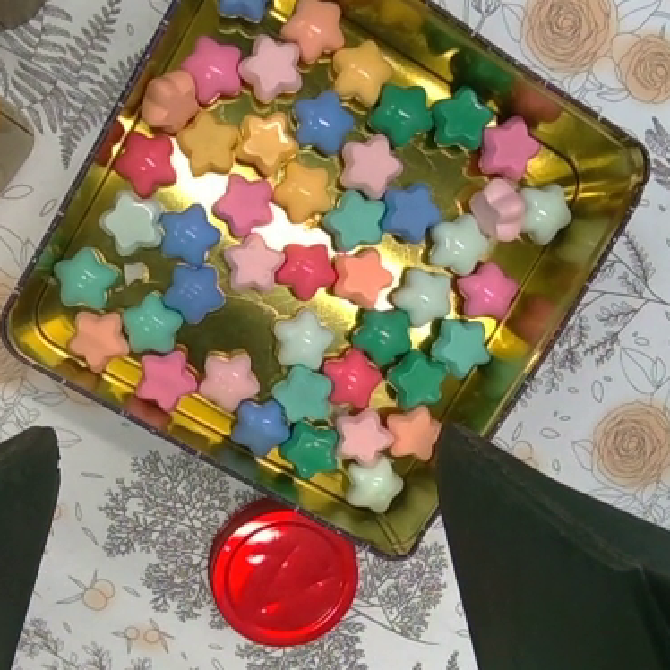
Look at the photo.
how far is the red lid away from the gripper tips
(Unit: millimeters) 164
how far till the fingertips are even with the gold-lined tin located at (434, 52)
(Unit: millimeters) 169
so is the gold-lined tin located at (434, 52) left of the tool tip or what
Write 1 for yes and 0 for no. 0
